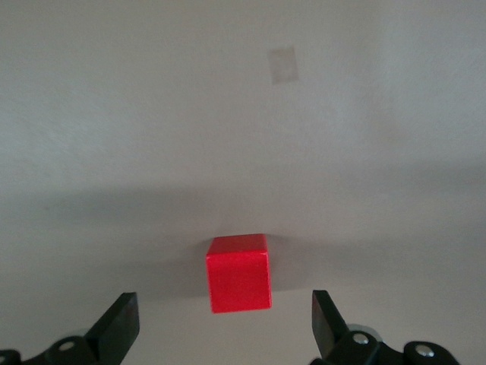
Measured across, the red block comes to 50 millimetres.
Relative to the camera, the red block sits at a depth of 229 millimetres.
